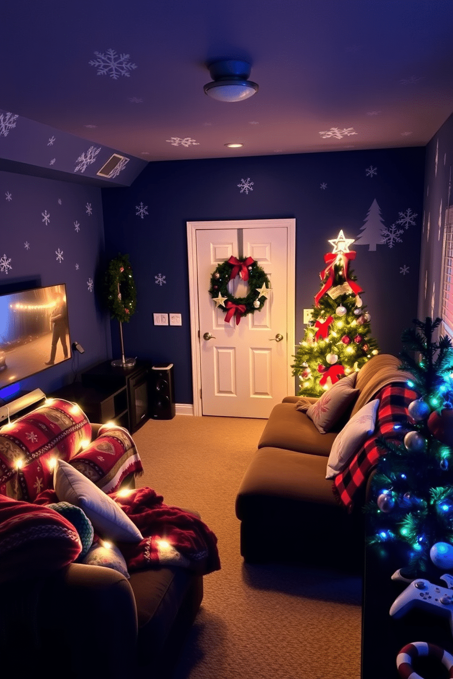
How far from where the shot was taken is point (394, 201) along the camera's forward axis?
4703mm

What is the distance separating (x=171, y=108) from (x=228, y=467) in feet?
9.09

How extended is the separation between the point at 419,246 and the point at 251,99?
2610 mm

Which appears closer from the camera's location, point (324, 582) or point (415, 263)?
point (324, 582)

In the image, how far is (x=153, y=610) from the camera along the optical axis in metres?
2.09

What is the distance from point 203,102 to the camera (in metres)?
2.76

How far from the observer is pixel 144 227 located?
5328mm

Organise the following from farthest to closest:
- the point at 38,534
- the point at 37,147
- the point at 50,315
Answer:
the point at 50,315 → the point at 37,147 → the point at 38,534

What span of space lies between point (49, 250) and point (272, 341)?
2.25 m

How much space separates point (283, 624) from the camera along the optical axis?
266 cm

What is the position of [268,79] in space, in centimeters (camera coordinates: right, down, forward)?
(19, -117, 237)

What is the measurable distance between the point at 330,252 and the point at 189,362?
1828 mm

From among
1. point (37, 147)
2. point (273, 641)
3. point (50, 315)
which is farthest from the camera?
point (50, 315)

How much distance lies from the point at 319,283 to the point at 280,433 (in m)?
1.76

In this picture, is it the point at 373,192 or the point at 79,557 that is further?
the point at 373,192

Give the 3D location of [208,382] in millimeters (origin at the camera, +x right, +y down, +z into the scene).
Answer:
(-184, 446, 5516)

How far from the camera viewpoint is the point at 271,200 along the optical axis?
498 cm

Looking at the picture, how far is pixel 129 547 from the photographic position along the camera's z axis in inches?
93.7

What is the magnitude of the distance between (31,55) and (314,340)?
3183 mm

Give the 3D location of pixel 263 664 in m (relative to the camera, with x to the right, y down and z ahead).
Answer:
(0.17, 1.49, 2.42)

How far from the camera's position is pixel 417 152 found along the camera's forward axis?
180 inches

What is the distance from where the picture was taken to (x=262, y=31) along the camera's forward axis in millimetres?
1793

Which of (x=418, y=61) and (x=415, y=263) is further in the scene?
(x=415, y=263)
